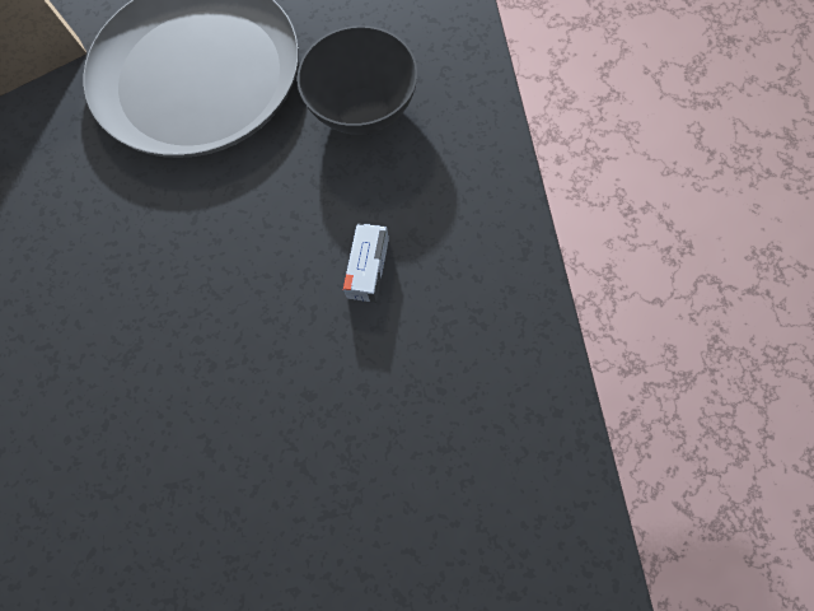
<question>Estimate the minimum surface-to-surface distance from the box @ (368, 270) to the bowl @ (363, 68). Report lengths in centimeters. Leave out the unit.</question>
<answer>7.4</answer>
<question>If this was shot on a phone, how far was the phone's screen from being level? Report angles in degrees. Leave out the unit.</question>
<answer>18</answer>
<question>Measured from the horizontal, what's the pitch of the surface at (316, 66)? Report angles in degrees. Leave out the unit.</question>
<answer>67</answer>
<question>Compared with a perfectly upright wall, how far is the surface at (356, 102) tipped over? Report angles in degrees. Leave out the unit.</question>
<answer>90</answer>
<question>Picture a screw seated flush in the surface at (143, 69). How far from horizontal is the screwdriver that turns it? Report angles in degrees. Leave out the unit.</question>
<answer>90</answer>
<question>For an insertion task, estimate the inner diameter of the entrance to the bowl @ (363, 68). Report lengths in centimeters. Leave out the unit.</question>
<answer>9.3</answer>
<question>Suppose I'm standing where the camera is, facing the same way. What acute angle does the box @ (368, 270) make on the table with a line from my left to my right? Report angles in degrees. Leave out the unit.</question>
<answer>80</answer>
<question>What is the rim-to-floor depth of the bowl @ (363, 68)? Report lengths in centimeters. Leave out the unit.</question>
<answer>4.2</answer>
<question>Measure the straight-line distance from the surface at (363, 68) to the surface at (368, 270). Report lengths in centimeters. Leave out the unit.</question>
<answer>19.1</answer>
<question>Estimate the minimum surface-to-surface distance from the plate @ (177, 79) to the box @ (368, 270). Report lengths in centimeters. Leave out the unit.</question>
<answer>12.5</answer>
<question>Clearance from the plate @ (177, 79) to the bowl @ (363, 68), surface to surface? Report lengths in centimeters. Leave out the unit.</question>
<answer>1.9</answer>
